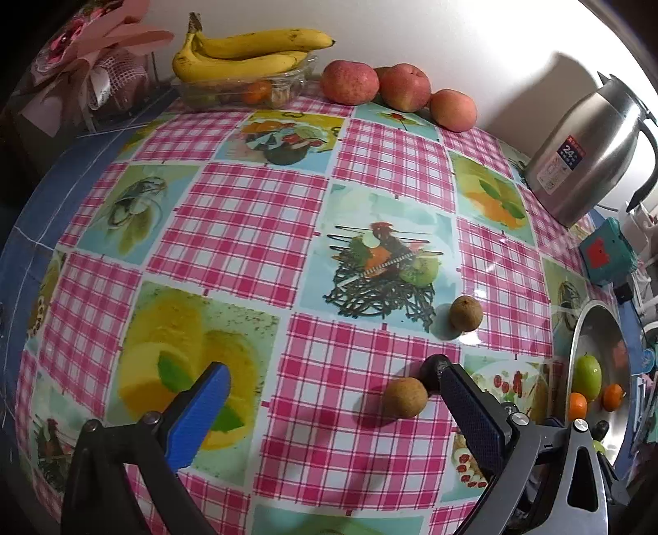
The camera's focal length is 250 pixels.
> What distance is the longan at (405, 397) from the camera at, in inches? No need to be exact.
5 inches.
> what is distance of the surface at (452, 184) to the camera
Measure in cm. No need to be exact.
23 centimetres.
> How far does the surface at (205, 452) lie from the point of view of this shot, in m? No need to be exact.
0.12 metres.
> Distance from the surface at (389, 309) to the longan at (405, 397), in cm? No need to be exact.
6 centimetres.
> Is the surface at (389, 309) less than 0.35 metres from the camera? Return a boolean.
True
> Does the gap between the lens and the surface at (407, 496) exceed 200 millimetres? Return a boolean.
False
